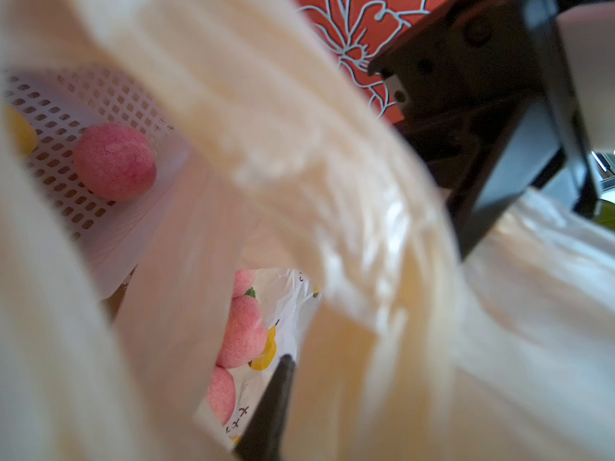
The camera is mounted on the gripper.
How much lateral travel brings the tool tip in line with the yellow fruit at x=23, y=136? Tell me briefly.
240 millimetres left or so.
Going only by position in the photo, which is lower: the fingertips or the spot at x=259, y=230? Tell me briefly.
The fingertips are lower in the photo.
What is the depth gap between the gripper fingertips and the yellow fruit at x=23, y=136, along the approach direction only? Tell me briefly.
I'd say 155 millimetres.
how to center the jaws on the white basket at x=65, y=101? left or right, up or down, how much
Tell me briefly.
Needs 277 millimetres left and 65 millimetres up to point at the white basket at x=65, y=101.
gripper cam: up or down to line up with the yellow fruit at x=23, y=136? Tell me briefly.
Move the hand up.
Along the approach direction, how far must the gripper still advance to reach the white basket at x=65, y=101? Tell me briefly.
Something like 245 millimetres.
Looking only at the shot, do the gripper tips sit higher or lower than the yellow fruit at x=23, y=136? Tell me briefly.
In the shot, the gripper tips appear lower than the yellow fruit at x=23, y=136.
